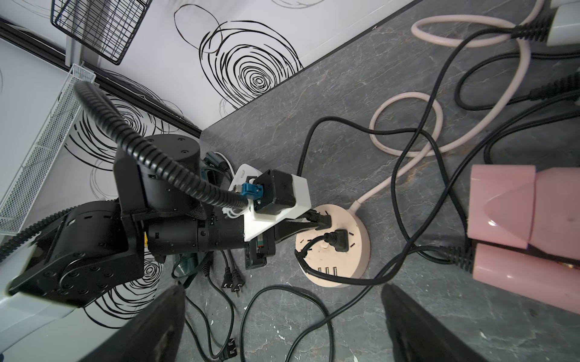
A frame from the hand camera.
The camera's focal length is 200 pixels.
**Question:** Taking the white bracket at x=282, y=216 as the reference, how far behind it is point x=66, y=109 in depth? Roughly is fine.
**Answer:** Around 41 centimeters.

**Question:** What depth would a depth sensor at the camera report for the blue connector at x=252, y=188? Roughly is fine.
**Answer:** Around 17 centimeters.

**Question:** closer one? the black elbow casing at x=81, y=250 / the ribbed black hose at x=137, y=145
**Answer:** The ribbed black hose.

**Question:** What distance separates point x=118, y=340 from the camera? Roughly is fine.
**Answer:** Around 6 centimeters.

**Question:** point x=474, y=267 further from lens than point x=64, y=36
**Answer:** No.

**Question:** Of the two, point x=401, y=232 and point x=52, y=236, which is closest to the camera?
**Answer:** Point x=52, y=236.

